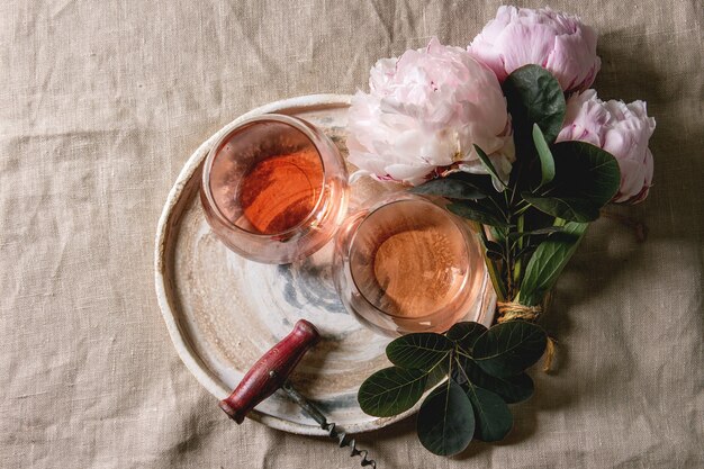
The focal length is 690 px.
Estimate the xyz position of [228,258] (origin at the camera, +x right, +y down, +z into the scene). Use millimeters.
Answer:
(-115, 22, 646)

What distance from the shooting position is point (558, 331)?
2.14ft

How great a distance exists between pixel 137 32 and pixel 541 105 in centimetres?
41

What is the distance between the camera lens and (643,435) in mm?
654

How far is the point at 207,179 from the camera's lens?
577 millimetres

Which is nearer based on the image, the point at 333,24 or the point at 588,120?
the point at 588,120

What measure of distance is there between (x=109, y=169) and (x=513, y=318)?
16.1 inches

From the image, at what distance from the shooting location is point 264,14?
676mm

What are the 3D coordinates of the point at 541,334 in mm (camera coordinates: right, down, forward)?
(155, 82, 566)

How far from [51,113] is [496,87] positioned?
0.45m

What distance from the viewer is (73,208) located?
0.68 metres

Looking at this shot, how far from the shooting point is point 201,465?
665 millimetres

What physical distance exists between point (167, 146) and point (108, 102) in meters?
0.07

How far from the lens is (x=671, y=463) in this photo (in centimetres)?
65

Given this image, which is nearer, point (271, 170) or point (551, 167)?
point (551, 167)

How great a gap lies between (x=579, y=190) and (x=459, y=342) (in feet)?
0.53

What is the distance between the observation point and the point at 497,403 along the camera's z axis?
23.3 inches

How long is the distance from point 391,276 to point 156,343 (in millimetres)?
251

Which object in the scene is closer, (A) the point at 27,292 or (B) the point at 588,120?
(B) the point at 588,120

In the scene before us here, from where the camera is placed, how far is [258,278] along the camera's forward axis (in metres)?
0.64

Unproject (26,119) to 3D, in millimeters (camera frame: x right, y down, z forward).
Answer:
(-321, -113, 684)
